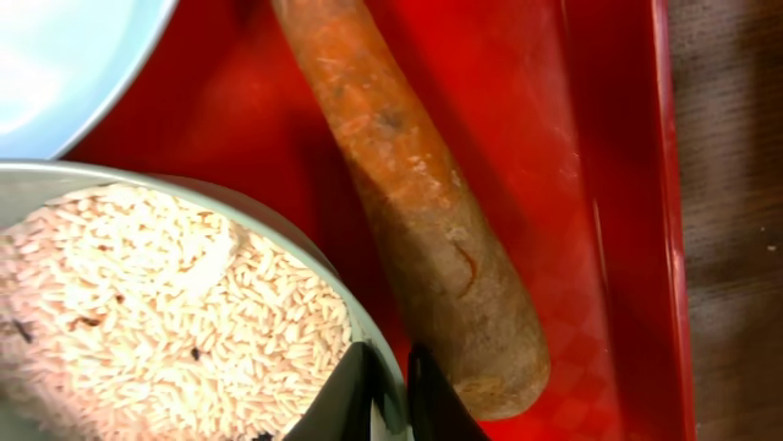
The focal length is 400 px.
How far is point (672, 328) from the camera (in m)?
0.117
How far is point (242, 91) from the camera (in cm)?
9.7
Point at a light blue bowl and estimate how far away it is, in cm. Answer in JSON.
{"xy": [77, 43], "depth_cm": 8.7}
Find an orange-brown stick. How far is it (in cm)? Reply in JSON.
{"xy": [463, 299], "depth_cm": 8.8}
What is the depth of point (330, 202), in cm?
10.8
